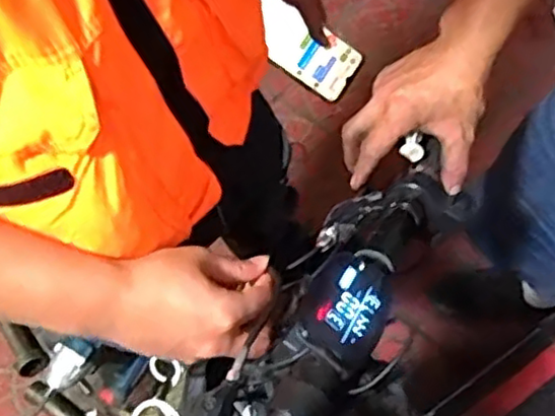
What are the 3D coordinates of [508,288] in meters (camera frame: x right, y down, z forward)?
(0.425, 0.147, 1.226)

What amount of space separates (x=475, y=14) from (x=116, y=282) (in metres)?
0.358

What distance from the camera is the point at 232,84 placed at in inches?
22.25

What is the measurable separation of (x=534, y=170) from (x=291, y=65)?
309mm

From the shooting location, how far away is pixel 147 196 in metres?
0.485

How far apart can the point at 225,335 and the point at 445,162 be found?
244 millimetres

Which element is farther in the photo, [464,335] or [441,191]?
[464,335]

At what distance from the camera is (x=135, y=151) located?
463 mm

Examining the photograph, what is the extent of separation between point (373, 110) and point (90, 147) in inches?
10.81

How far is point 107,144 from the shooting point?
0.443m

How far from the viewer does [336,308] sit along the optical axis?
46.1 cm

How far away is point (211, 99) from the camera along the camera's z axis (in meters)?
0.538

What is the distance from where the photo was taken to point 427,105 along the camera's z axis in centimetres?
58.3

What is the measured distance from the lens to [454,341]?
4.357 feet

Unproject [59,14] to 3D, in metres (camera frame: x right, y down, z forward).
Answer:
(-0.125, -0.112, 0.393)

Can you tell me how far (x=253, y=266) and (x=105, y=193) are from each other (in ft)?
0.432

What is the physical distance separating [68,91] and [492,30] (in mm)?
344

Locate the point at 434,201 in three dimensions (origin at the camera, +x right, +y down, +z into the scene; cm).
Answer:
(13.7, -0.6, 57.8)

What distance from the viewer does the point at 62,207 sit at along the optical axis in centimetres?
44.8
